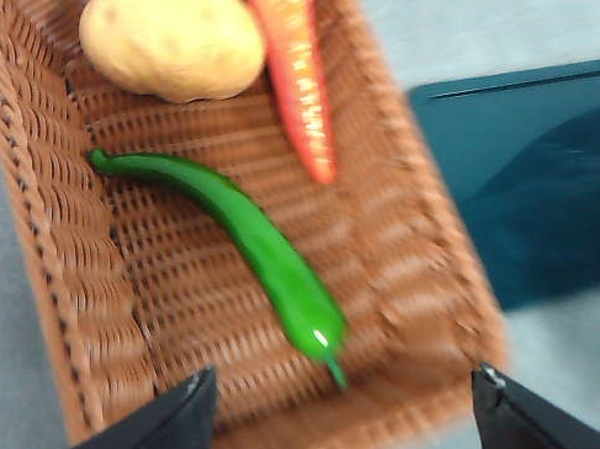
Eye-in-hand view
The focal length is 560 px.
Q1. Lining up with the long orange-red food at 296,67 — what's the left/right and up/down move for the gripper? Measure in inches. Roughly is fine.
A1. 1 inch to the left, then 3 inches up

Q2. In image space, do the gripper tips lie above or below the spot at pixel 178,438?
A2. above

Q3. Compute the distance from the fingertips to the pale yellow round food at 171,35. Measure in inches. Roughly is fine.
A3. 9 inches

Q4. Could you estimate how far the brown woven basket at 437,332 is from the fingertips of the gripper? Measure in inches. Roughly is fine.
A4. 7 inches

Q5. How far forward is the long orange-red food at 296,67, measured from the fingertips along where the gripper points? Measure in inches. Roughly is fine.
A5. 9 inches

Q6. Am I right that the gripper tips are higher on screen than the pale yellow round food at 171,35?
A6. no

